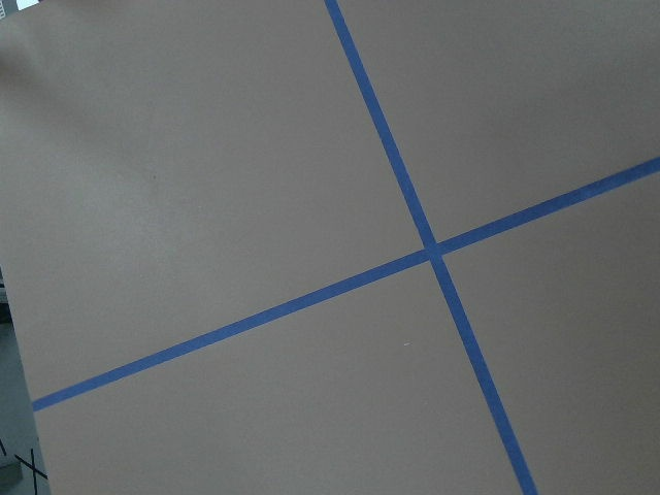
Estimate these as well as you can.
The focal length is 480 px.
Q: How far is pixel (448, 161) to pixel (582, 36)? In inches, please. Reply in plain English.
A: distance from pixel (448, 161) to pixel (582, 36) is roughly 5.4in
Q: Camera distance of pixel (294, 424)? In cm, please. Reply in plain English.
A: Pixel (294, 424) sits 38.4cm from the camera.
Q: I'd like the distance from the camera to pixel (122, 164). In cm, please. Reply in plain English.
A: Pixel (122, 164) lies at roughly 44.9cm from the camera.
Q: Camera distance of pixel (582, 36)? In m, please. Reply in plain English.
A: Pixel (582, 36) has a depth from the camera of 0.366m.
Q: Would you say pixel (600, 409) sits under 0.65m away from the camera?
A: Yep.
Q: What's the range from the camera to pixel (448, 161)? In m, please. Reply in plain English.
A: Pixel (448, 161) appears at a camera distance of 0.379m.
